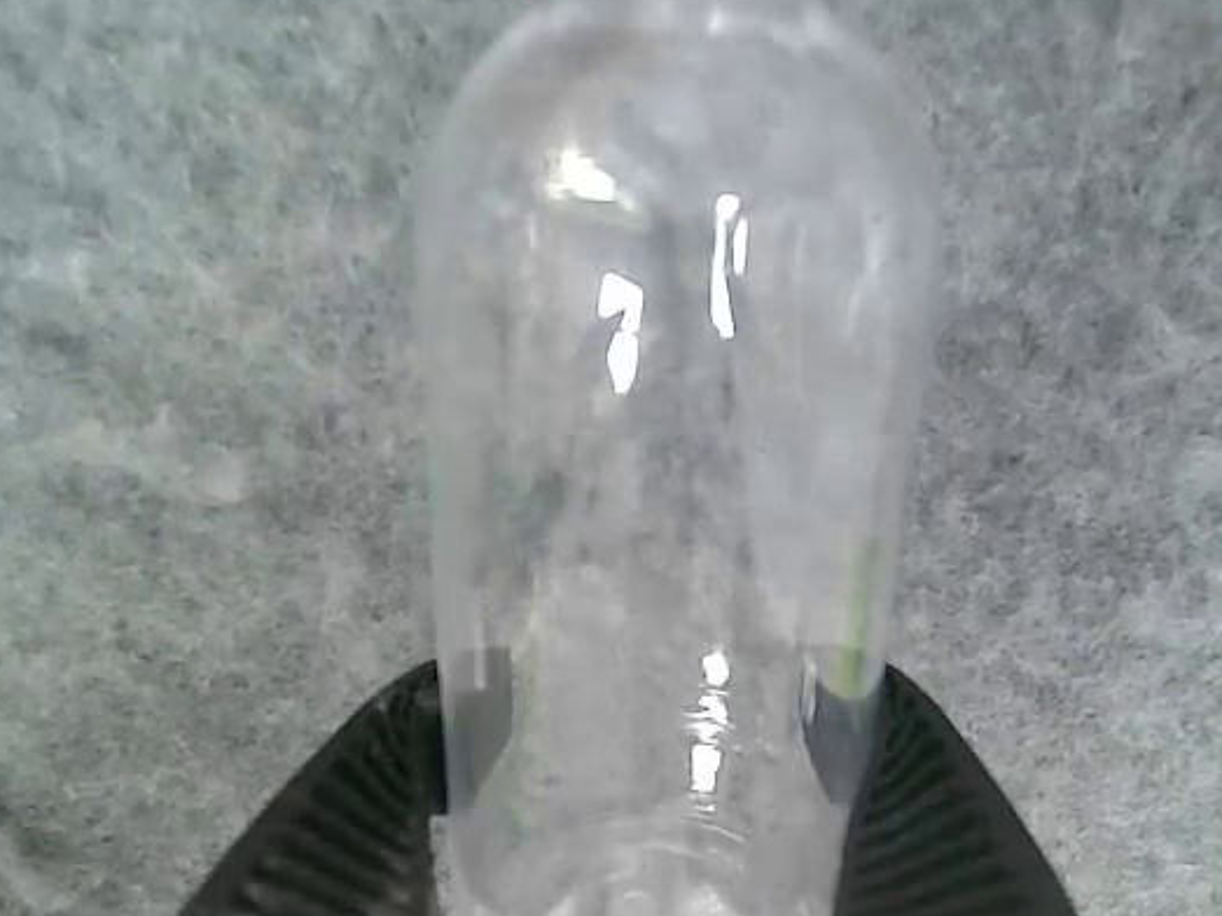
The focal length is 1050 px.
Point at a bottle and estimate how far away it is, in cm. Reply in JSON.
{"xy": [676, 246], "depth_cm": 12.4}
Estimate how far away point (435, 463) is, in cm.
14.0
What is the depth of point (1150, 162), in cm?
13.9
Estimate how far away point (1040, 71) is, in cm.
13.4
